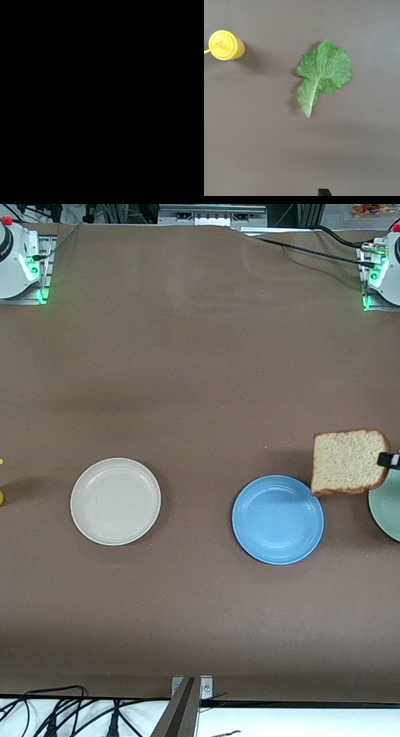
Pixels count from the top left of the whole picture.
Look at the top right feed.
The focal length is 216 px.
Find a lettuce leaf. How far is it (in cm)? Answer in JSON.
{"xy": [322, 73], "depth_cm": 48.2}
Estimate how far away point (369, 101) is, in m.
0.523
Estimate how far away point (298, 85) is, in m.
0.512
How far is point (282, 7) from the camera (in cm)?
46.6
